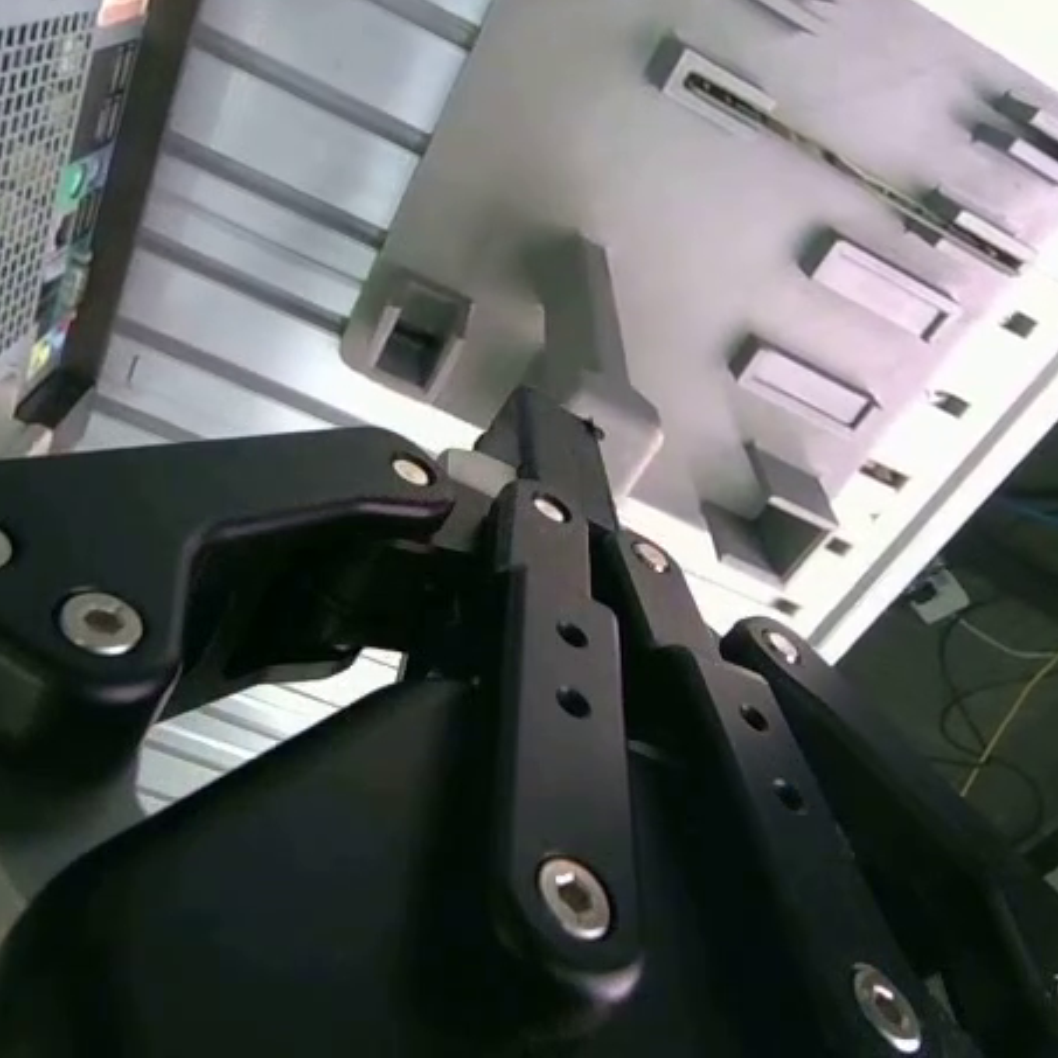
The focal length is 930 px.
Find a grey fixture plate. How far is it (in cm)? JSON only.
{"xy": [557, 141], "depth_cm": 32.7}
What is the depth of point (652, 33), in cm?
30.7
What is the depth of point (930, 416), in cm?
38.4
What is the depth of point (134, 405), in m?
0.40
